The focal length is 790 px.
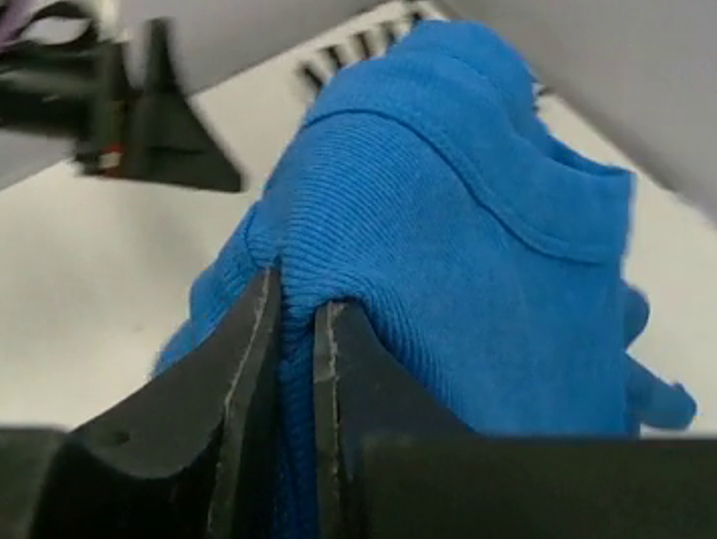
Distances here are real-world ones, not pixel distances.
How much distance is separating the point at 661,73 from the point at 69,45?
0.487m

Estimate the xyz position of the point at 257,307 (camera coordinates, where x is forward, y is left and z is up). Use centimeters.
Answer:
(12.0, 1.5, -0.6)

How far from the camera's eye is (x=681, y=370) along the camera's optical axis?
66.6 centimetres

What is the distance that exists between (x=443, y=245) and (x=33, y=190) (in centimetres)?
77.8

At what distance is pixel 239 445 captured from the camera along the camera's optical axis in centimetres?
8.3

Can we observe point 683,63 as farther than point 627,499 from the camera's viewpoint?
Yes

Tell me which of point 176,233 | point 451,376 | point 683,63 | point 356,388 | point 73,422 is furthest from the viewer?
point 176,233

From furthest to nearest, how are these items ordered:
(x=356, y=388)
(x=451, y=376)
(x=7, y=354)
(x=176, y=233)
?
(x=176, y=233)
(x=7, y=354)
(x=451, y=376)
(x=356, y=388)

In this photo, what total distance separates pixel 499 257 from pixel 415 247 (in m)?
0.034

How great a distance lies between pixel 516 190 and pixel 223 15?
31.49 inches

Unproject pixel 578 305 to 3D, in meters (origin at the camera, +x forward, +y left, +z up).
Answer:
(0.220, -0.060, -0.010)

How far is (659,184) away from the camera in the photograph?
2.500ft

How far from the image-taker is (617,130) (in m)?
0.772

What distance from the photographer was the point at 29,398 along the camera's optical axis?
71.3 cm

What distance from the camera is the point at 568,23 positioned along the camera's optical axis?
74.3 cm

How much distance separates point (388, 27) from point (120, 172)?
520 millimetres

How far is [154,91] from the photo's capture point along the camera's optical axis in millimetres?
480

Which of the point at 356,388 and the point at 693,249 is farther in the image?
the point at 693,249

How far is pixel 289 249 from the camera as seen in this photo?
15.2 cm

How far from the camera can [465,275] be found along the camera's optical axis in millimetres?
181

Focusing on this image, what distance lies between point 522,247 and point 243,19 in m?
0.824

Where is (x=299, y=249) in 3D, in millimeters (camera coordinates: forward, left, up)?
(153, 11, 4)

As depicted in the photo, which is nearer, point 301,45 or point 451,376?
point 451,376
